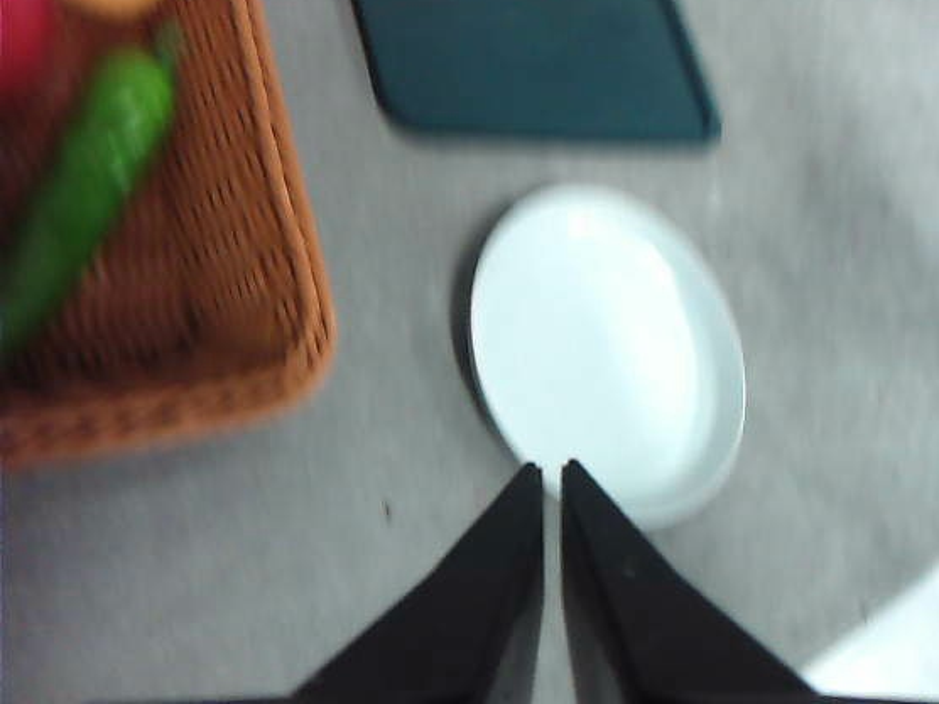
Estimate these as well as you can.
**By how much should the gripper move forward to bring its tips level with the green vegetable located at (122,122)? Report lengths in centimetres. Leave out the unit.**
18.1

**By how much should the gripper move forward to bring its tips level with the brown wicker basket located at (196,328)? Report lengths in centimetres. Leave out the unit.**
17.5

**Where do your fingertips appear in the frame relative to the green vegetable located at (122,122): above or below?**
below

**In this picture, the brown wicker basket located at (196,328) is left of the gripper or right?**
left

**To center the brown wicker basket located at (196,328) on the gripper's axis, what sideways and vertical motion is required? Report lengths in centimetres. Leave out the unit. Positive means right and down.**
[-14.1, 4.6]

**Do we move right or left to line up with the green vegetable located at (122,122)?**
left

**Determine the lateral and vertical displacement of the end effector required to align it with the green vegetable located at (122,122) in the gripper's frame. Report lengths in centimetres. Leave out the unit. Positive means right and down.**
[-15.8, -3.3]

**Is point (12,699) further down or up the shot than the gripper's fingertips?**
down

